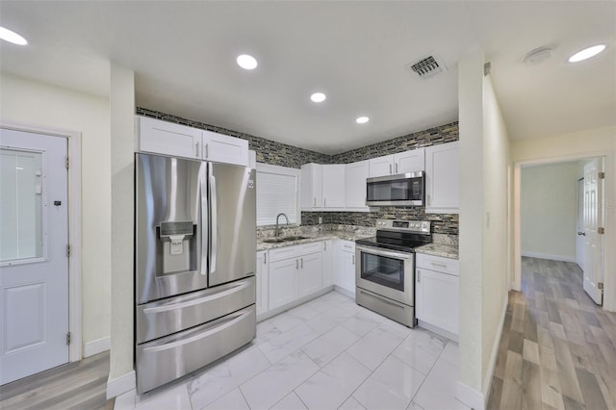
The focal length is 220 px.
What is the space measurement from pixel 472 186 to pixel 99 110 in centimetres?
326

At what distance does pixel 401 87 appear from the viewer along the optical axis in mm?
1889

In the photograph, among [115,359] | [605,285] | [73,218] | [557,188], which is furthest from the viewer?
[557,188]

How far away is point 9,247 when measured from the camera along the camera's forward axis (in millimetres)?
1720

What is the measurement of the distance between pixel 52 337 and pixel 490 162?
13.0ft

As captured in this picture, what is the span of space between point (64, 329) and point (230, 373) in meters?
1.54

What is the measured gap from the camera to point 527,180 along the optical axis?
5.50 m

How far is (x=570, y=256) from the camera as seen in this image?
505 centimetres

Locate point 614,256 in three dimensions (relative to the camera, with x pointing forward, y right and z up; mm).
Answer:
(2818, 4016, -675)

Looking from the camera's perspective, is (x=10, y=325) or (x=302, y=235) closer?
(x=10, y=325)

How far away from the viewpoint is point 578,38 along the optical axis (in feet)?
4.38

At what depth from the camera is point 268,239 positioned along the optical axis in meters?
3.31

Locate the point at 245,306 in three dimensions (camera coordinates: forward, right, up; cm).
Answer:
(215, -62, -102)

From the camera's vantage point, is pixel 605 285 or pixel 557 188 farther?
pixel 557 188

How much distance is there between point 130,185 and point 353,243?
8.73ft

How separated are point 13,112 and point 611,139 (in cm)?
634

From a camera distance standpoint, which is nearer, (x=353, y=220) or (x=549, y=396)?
(x=549, y=396)

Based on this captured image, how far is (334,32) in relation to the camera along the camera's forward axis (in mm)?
1285

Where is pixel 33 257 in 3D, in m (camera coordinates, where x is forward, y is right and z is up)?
(1.79, -2.29, -0.44)

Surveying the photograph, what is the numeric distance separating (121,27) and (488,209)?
107 inches

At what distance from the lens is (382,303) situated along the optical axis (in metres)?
2.72

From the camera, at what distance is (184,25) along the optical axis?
1245mm

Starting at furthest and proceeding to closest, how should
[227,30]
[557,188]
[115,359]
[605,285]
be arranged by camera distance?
1. [557,188]
2. [605,285]
3. [115,359]
4. [227,30]
